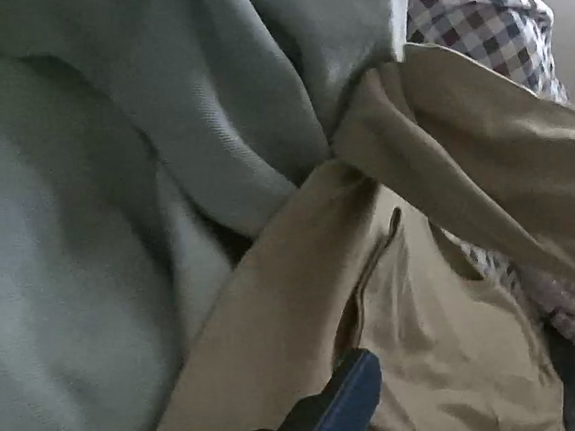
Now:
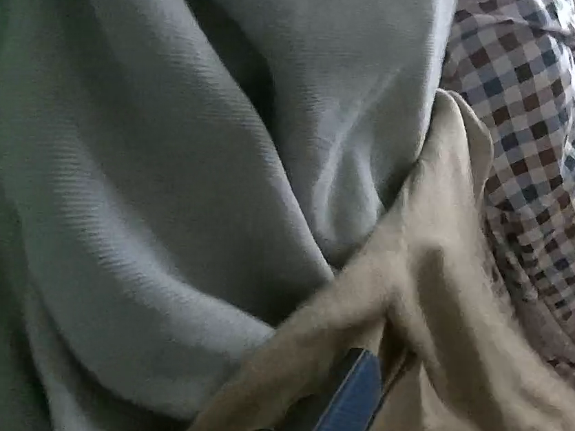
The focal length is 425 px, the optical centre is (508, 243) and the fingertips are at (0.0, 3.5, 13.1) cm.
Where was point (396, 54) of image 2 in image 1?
[370, 38]
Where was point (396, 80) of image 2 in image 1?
[372, 52]
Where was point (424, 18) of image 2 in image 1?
[385, 12]
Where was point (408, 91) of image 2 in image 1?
[379, 61]
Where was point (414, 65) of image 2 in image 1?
[382, 43]
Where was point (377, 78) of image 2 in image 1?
[360, 51]
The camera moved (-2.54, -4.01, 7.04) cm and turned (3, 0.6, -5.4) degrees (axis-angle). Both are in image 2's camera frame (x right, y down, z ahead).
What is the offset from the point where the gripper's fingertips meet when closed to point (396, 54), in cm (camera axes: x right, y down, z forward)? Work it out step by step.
In image 1: (370, 38)
Lens distortion: too large to triangulate
Depth ≈ 11.7 cm
Right of the camera ≈ -3.4 cm
Down from the camera ≈ -5.7 cm
Offset = (right, down, depth) − fingertips = (-3.4, -5.7, 11.7) − (0.0, 3.5, 13.1) = (-3.4, -9.2, -1.4) cm
Is that point where the fingertips would close? no
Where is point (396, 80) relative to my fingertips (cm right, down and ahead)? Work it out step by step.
In image 1: (372, 52)
Lens distortion: too large to triangulate
Depth ≈ 12.6 cm
Right of the camera ≈ -3.6 cm
Down from the camera ≈ -5.2 cm
Offset = (right, down, depth) − fingertips = (-3.6, -5.2, 12.6) − (0.0, 3.5, 13.1) = (-3.6, -8.7, -0.5) cm
Is that point where the fingertips would close? no
